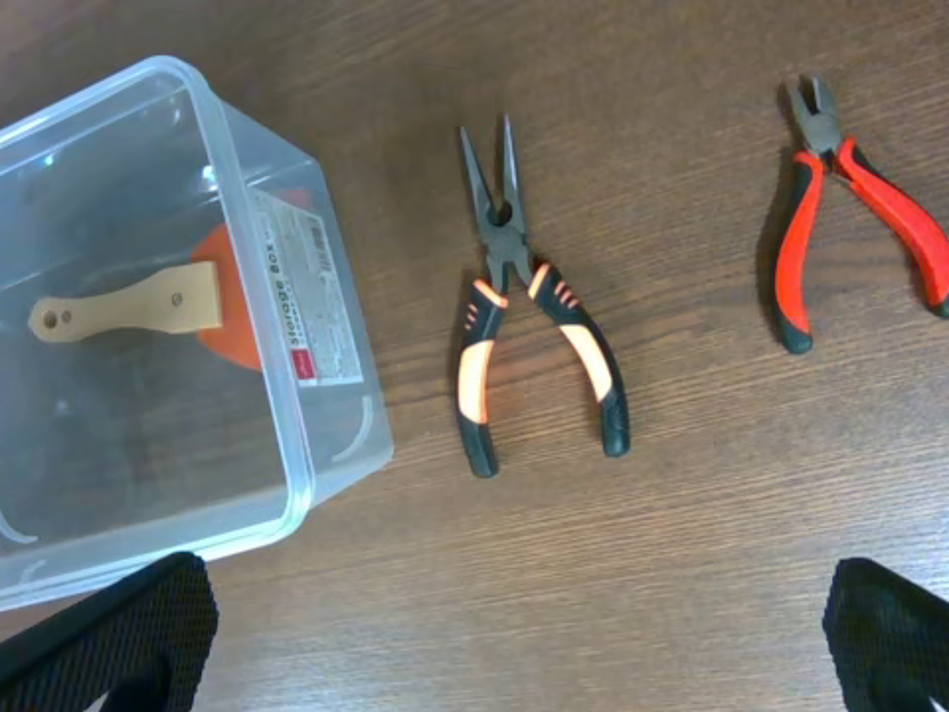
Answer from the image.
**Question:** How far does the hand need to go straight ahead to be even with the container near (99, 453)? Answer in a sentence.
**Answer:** For the fingertips to be even with the container, the arm must advance 24.1 centimeters.

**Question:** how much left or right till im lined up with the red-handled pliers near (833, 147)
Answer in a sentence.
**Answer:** Measured left/right from the fingertips, the red-handled pliers near (833, 147) sit 12.7 centimeters to the right.

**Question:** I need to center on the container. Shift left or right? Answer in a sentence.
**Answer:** To center on the container, the arm must translate left.

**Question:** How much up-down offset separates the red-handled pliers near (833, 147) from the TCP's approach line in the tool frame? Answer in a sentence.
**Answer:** Measured in the wrist cam image, the red-handled pliers near (833, 147)'s vertical distance from the end effector's aim line is 4.0 centimeters up.

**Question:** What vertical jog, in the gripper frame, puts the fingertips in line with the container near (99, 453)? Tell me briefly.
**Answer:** You'd move 13.7 centimeters down.

